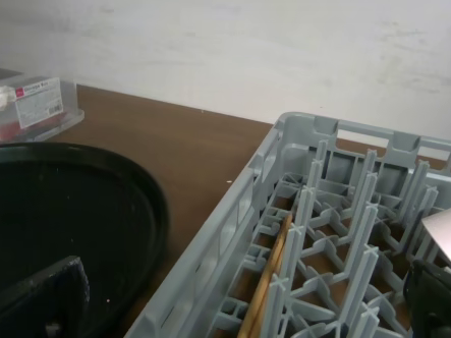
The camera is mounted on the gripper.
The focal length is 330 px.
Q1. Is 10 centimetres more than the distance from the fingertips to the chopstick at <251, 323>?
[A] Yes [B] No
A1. B

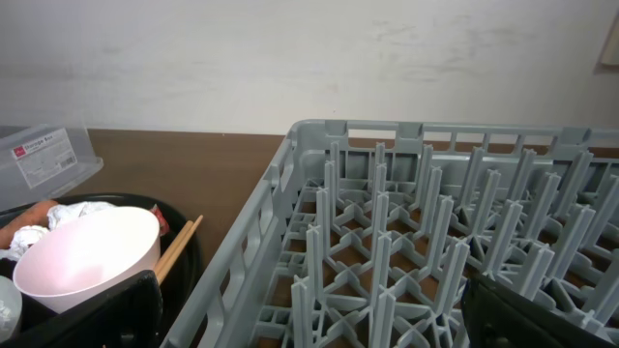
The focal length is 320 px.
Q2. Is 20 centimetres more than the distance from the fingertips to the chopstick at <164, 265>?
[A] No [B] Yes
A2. A

